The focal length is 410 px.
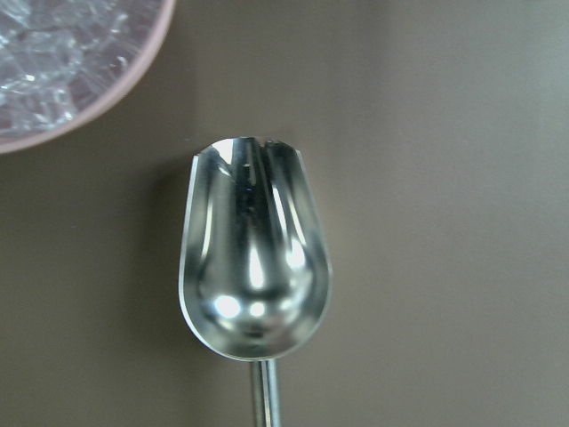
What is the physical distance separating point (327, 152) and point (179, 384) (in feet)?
0.677

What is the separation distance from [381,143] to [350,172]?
30 mm

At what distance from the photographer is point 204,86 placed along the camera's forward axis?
286mm

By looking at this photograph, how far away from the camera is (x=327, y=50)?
0.288 meters

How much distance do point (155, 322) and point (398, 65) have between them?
0.842 feet

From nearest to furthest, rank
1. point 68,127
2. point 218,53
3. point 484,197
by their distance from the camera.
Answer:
point 68,127 → point 218,53 → point 484,197

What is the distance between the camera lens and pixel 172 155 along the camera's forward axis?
0.947 ft

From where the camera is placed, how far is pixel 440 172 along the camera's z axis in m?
0.301

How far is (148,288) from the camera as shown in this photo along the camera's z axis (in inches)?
11.81

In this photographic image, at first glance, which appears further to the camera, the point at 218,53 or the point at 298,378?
the point at 298,378

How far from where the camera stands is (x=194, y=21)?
28.0 cm

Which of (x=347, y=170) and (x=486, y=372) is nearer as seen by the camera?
(x=347, y=170)

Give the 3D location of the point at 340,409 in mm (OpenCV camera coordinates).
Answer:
(43, 155, 323)

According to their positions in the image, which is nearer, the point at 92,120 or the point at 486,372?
the point at 92,120

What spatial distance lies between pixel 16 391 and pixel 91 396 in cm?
5.5

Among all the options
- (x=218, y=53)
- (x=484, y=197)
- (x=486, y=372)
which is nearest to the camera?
(x=218, y=53)

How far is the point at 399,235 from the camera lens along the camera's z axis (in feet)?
0.996

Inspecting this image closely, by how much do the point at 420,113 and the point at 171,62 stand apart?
0.586 ft

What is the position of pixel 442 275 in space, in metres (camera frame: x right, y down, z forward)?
(0.118, 0.048, 0.309)

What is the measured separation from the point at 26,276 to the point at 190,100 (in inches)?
6.77

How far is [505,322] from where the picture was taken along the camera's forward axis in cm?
32.0

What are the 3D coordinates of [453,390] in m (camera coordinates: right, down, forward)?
(0.134, 0.143, 0.328)

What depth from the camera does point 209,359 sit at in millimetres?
311
